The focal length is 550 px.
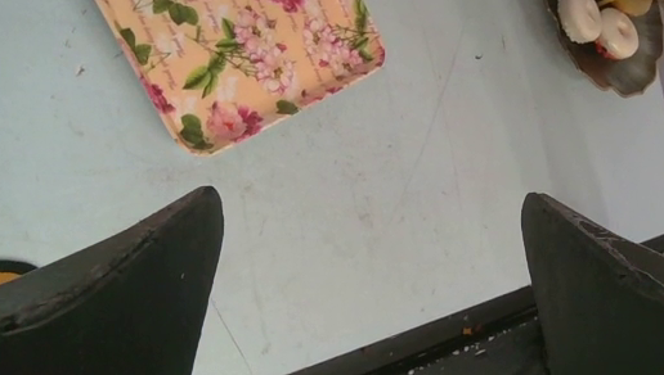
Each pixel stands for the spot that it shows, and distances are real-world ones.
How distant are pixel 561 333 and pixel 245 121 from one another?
14.17 inches

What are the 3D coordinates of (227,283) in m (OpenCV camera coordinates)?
(-0.077, 0.071, 0.431)

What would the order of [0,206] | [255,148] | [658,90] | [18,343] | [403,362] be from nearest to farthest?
[18,343]
[0,206]
[255,148]
[403,362]
[658,90]

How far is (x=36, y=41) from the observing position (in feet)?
1.256

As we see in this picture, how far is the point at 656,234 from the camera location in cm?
71.3

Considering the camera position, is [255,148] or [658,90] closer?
[255,148]

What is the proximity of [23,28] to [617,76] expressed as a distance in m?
0.638

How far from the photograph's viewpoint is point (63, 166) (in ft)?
1.263

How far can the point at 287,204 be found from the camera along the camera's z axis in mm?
461

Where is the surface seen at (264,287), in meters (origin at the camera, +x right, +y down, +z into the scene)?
(-0.051, 0.077, 0.445)

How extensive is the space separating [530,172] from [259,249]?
1.078ft

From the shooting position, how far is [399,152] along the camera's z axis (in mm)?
519

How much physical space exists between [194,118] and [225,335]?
0.164 meters

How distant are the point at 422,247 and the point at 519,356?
0.528 feet

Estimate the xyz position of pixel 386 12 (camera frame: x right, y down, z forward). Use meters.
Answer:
(0.054, -0.173, 0.529)

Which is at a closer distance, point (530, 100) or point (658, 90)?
point (530, 100)

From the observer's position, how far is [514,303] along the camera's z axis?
0.577m

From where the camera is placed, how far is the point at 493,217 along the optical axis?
0.571 metres

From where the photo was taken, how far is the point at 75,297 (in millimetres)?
84

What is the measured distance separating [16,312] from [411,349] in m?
0.465

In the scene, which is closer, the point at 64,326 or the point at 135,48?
the point at 64,326

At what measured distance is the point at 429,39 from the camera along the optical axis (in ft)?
1.809

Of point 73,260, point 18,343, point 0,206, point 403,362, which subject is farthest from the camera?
point 403,362
